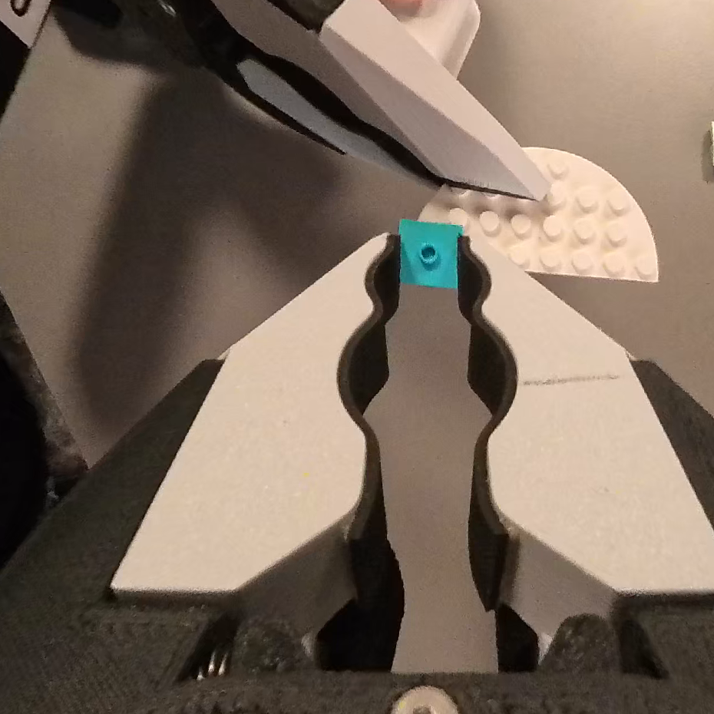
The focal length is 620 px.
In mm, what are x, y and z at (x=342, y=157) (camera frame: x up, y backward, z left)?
(78, -234, 4)

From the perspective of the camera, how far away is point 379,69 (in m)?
0.134

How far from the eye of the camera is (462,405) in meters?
0.222

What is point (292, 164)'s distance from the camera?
23.7cm

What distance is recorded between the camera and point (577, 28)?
0.221m

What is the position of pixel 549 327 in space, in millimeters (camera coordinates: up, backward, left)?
(5, -99, -33)

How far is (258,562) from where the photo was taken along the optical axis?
0.071m

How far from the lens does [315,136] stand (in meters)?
0.192

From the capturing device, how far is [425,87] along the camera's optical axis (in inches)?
5.33

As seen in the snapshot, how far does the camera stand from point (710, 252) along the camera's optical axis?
0.209 meters

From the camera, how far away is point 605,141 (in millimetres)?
217
